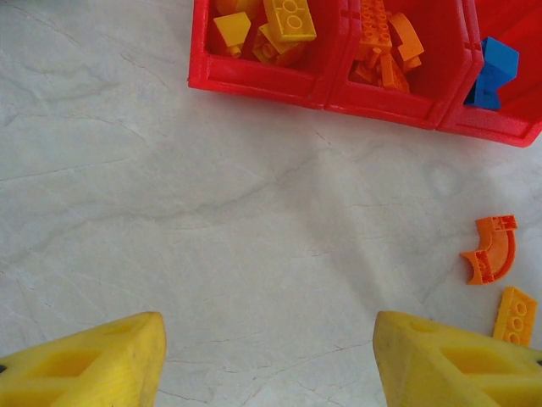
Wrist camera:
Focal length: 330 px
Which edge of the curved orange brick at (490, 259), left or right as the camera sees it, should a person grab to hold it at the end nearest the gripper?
left
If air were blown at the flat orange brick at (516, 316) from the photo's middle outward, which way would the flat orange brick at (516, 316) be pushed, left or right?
right
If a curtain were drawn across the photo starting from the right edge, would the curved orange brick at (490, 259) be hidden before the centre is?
yes
